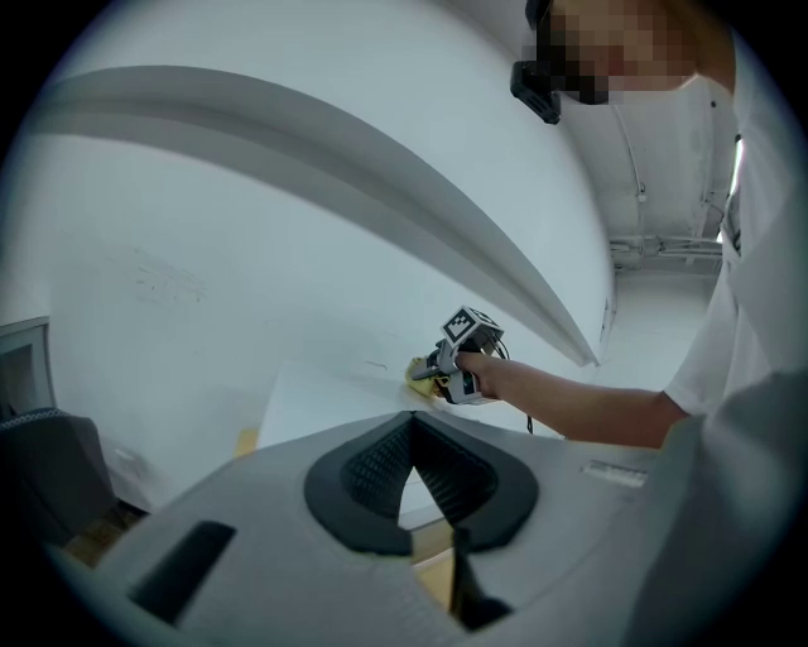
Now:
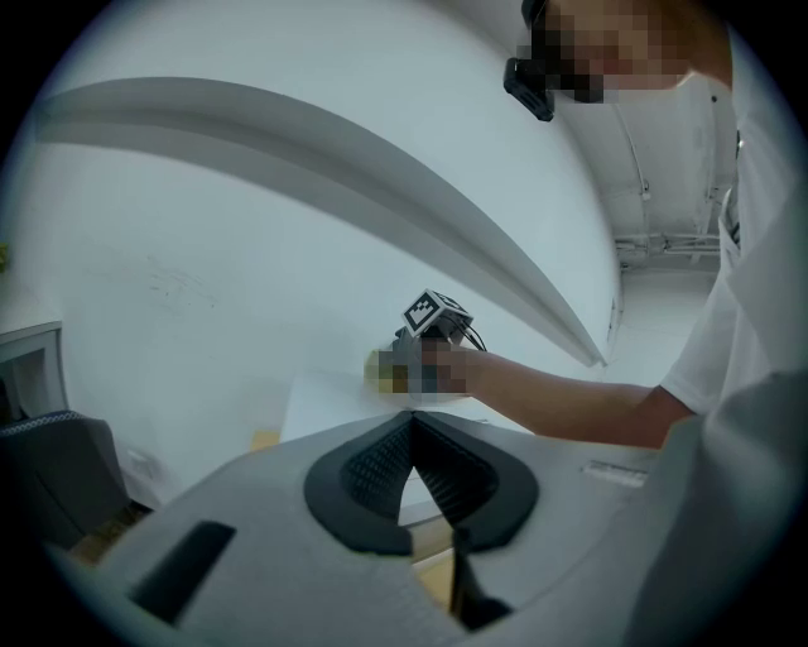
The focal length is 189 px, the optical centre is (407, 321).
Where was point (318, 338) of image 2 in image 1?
[307, 335]
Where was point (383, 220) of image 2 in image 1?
[376, 214]
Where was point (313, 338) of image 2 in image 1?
[302, 335]
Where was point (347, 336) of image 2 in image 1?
[337, 334]
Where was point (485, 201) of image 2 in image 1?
[481, 197]
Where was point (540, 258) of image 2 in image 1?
[537, 257]
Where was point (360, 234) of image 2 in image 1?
[352, 228]
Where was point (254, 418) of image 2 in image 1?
[241, 418]
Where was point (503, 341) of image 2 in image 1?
hidden
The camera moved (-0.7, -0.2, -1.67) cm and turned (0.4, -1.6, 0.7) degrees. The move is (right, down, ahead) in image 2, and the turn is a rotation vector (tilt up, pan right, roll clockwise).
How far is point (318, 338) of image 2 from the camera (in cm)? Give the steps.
Match in image 1: (307, 335)
Lens distortion: small
Corrected for the turn = (307, 335) rotated by (-0.4, 1.6, -0.7) degrees = (314, 337)
Parallax in x = 314 - 318 = -4 px, too small to triangulate
Depth by eye: about 47.0 cm
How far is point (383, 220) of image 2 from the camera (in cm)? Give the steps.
Match in image 1: (376, 214)
Lens distortion: too large to triangulate
Depth by eye: about 51.8 cm
